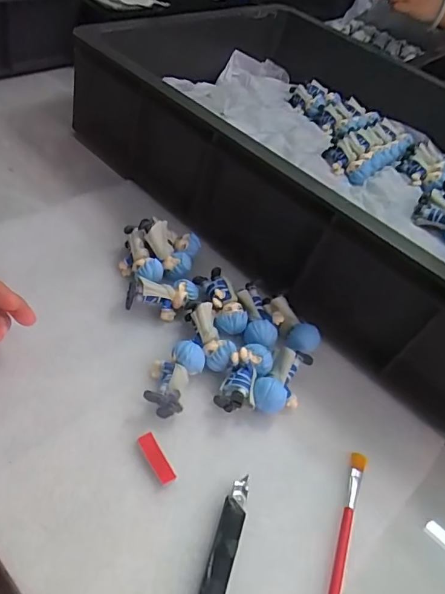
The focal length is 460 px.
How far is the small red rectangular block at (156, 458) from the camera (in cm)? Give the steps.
Opposite edges: (142, 434), (169, 482)
Real size ≈ 3.8 cm
Size in the image = √((169 - 142)² + (482 - 434)²) = 55 px
Depth = focal length × real size / size in the image = 460 × 3.8 / 55 = 31.8 cm
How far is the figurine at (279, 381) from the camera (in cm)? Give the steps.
Opposite edges: (291, 349), (266, 414)
Real size ≈ 5.5 cm
Size in the image = √((291 - 266)² + (414 - 349)²) = 70 px
Depth = focal length × real size / size in the image = 460 × 5.5 / 70 = 36.1 cm
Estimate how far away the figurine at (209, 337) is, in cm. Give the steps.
Opposite edges: (200, 303), (226, 370)
Real size ≈ 5.9 cm
Size in the image = √((226 - 200)² + (370 - 303)²) = 72 px
Depth = focal length × real size / size in the image = 460 × 5.9 / 72 = 37.7 cm
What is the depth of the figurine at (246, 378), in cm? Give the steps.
Opposite edges: (259, 344), (228, 412)
Real size ≈ 5.8 cm
Size in the image = √((259 - 228)² + (412 - 344)²) = 75 px
Depth = focal length × real size / size in the image = 460 × 5.8 / 75 = 35.6 cm
